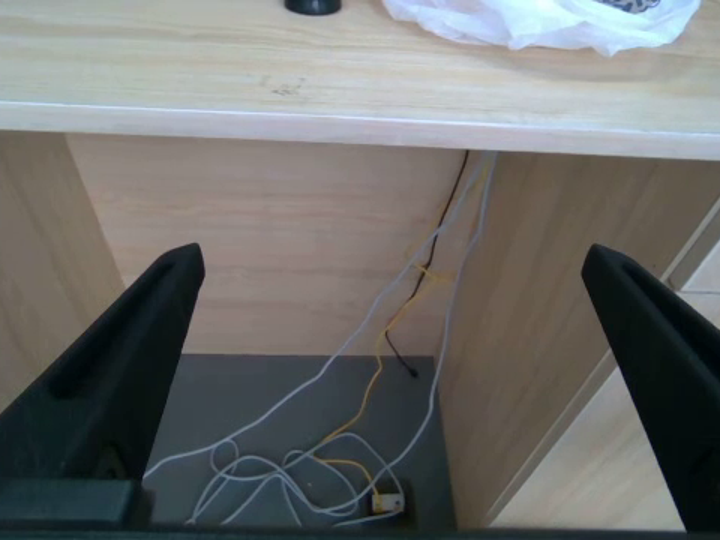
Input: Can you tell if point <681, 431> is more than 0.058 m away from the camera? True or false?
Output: True
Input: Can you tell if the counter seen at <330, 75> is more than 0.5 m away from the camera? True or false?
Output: False
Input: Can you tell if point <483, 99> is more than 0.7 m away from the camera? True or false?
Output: False
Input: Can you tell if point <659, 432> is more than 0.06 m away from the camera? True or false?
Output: True
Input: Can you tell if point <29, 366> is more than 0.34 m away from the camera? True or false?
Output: True
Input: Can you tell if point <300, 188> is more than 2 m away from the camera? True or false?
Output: False
